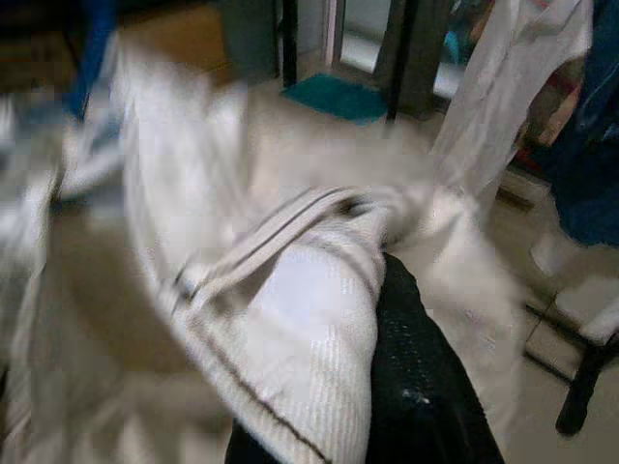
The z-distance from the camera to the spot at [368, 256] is 2.8 inches.
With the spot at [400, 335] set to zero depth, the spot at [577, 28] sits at 18.7 inches.
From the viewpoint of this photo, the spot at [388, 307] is 2.7 inches away.
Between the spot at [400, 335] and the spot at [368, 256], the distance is 0.6 inches.
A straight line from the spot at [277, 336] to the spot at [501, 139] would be 30.5 inches long.
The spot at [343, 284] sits 2.6 inches from the camera.
